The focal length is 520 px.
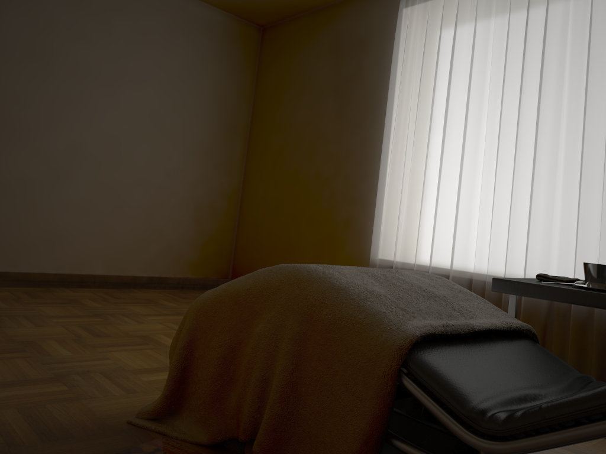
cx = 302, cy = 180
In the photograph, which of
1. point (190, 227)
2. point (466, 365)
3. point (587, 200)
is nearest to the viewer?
point (466, 365)

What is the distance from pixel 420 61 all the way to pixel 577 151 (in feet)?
3.86

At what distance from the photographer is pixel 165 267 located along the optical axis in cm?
432

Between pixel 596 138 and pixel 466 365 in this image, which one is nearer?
pixel 466 365

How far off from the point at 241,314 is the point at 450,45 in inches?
98.5

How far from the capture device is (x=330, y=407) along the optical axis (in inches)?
42.8

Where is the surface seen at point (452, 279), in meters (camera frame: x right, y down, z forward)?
(0.85, 0.57, 2.96)

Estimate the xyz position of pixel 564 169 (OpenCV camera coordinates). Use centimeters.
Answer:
(132, -5, 263)

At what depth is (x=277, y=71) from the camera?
15.4 feet

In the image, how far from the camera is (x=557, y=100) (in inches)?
106

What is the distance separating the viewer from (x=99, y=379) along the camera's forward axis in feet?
6.00

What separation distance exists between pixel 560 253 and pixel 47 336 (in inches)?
96.6

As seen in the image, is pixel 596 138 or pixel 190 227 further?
pixel 190 227

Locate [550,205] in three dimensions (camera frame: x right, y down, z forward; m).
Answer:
(1.25, 0.13, 2.64)

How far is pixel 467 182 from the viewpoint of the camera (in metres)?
2.99

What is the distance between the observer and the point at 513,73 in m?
2.91

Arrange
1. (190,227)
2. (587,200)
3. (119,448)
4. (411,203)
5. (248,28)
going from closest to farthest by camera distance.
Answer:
(119,448), (587,200), (411,203), (190,227), (248,28)

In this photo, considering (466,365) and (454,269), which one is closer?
(466,365)

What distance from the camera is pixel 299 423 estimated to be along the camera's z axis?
1145 mm

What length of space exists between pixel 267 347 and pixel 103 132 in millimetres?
3179

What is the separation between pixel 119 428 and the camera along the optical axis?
1436 millimetres

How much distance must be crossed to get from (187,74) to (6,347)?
2837mm

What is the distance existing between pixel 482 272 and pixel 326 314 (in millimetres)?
1978
